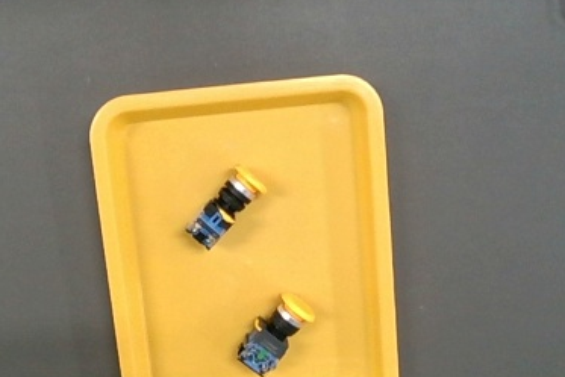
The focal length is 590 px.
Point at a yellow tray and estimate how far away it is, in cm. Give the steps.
Pixel: (312, 239)
Edges: (107, 272), (389, 246)
Size in the image = sqrt((389 - 107)**2 + (272 - 246)**2) = 283 px
Physical size ~ 26.4 cm
Distance from the camera = focal length * physical size / size in the image = 590 * 26.4 / 283 = 55.0 cm
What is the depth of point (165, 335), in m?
0.584
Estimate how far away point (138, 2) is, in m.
0.543
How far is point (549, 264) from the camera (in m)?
0.573
